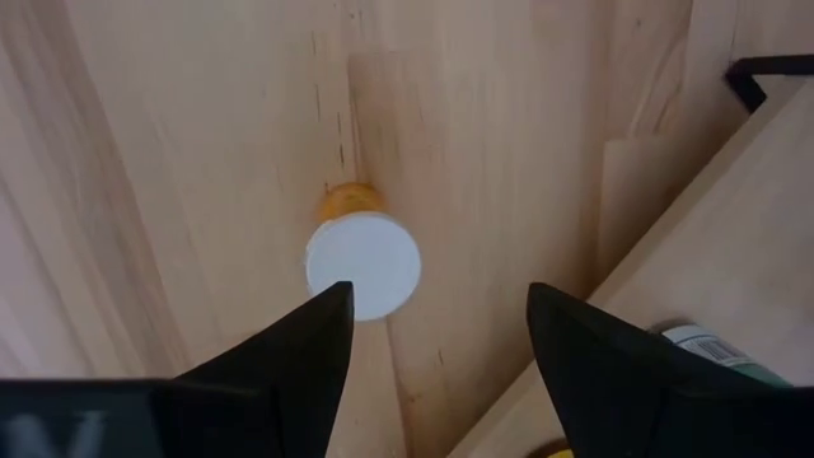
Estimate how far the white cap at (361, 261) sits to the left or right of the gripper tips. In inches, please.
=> From here, 1.1 in to the left.
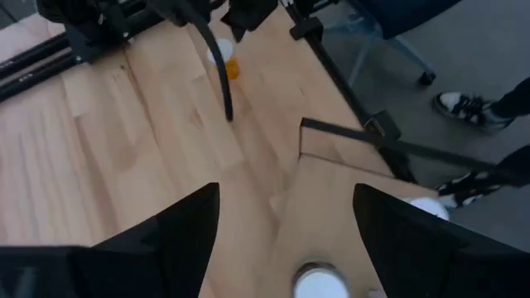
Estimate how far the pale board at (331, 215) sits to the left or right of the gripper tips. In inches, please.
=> From here, 3.2 in to the right.
